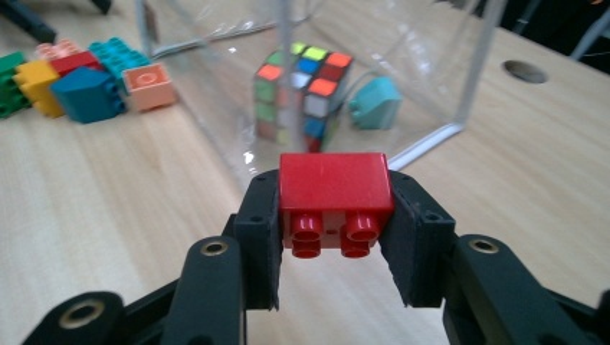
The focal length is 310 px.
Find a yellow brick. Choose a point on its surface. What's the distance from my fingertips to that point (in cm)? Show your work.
Where the fingertips would meet: pixel (329, 191), depth ≈ 11.2 cm
Yellow brick: pixel (35, 76), depth ≈ 23.2 cm
Forward = object depth − fingertip depth = 23.2 − 11.2 = 12.0 cm
Right of the fingertips ≈ -21.0 cm
Down from the fingertips ≈ -7.8 cm
Total distance = √(forward² + right² + down²) = √(12.0² + (-21.0)² + (-7.8)²) = 25.4 cm
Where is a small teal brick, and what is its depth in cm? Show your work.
Location: (85, 91)
Edges: (63, 108), (114, 83)
Apparent size = √((114 − 63)² + (108 − 83)²) = 57 px
True size ≈ 4.1 cm
Depth = focal length × true size ÷ apparent size = 310 × 4.1 ÷ 57 = 22.3 cm
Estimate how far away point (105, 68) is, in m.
0.271
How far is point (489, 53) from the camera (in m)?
0.382
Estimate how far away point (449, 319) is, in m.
0.066
